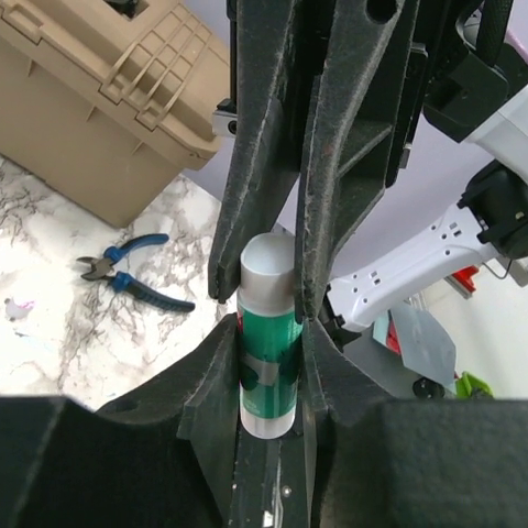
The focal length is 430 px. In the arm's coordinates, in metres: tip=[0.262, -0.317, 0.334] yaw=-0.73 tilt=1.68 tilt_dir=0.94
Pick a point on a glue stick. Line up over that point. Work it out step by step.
Glue stick: pixel (268, 329)
Going straight down, the gripper lands: below the image
Gap right in the image ≈ -0.015 m
Gap up in the image ≈ -0.023 m (measured in the arm's xy plane; from this camera angle, the point appears above the landing spot)
Image right, in the arm's axes = (cos(yaw), sin(yaw)) = (cos(-0.73), sin(-0.73)) = (0.745, -0.667)
Image up, in the arm's axes = (-sin(yaw), cos(yaw)) = (0.667, 0.745)
Move = gap right × image right + gap up × image up = -0.015 × (0.745, -0.667) + (-0.023) × (0.667, 0.745) = (-0.027, -0.007) m
Target = tip + move = (0.262, -0.317) + (-0.027, -0.007) = (0.235, -0.324) m
Distance to move = √((-0.027)² + (-0.007)²) = 0.028 m
Already lined up (within 0.02 m)? 0.028 ≥ 0.02, so no
